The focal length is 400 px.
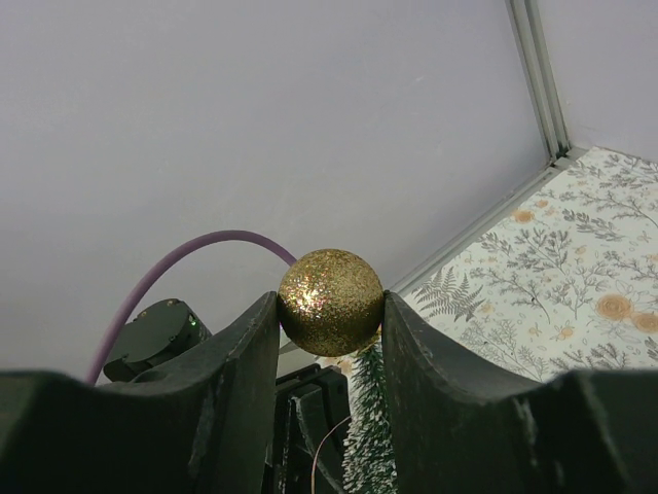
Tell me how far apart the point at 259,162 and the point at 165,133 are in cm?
13.5

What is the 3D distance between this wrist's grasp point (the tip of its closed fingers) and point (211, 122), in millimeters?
479

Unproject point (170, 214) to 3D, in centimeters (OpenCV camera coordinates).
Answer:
(-24.0, -5.4, 59.3)

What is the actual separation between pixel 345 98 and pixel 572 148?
0.471 meters

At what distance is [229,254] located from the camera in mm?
656

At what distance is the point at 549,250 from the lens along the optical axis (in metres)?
0.626

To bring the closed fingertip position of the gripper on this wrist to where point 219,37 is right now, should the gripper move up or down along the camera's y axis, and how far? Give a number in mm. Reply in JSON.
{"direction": "up", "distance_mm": 292}

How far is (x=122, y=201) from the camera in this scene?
56.0cm

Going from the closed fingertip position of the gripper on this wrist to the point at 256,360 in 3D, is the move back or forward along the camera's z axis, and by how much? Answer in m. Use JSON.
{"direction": "back", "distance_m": 0.065}

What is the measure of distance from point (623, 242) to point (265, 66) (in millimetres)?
561

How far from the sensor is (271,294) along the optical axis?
142 mm

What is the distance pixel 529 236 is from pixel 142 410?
2.362ft

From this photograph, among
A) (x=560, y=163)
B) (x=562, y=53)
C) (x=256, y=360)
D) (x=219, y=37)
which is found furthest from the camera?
(x=560, y=163)

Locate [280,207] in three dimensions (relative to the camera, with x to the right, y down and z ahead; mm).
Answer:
(-85, -71, 648)

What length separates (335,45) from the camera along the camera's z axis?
563 mm

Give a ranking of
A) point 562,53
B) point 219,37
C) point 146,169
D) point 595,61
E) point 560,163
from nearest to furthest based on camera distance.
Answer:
point 219,37 < point 146,169 < point 595,61 < point 562,53 < point 560,163

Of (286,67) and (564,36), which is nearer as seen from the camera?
(286,67)

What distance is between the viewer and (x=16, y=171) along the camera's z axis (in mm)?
500

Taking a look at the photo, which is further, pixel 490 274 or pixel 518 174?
pixel 518 174

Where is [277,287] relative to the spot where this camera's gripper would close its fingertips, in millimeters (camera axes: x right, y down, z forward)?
(-98, 45, 568)

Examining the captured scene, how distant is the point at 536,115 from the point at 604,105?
0.118 meters

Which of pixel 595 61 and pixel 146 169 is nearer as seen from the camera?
pixel 146 169

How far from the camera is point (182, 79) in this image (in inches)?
20.34

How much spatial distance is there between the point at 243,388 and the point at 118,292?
25.35 inches

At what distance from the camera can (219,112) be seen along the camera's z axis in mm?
551

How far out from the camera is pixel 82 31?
45.9 centimetres

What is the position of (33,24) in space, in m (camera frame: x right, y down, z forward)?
(-0.332, -0.251, 0.442)
